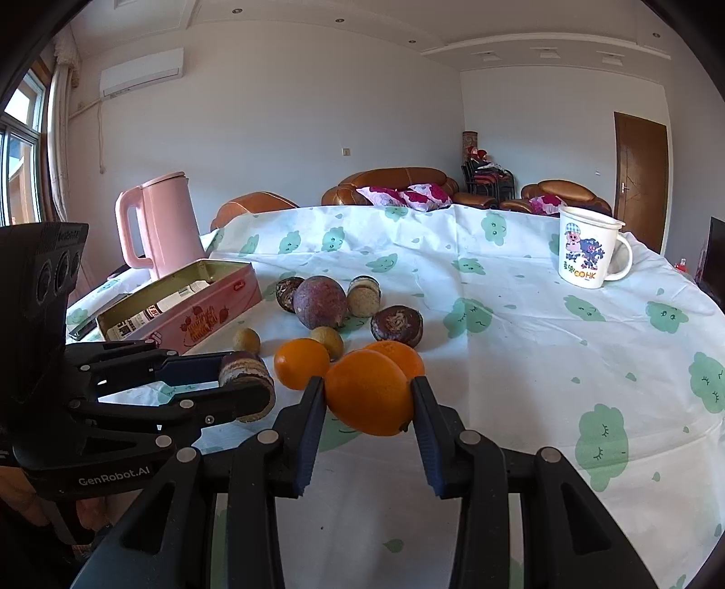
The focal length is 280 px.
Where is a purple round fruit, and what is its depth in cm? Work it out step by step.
Position in the image: (321, 301)
Opposite edges: (293, 303), (346, 300)
Apparent span = sqrt((346 - 293)^2 + (303 - 300)^2) = 53 px
Physical span ≈ 4.6 cm
Depth = focal length * physical span / apparent span = 280 * 4.6 / 53 = 24.3 cm
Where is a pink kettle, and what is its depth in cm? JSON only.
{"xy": [162, 201], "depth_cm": 40.6}
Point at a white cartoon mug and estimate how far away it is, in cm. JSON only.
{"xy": [590, 236], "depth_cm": 25.6}
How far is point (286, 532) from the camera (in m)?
0.10
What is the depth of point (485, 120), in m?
3.49
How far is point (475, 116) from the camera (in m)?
3.58
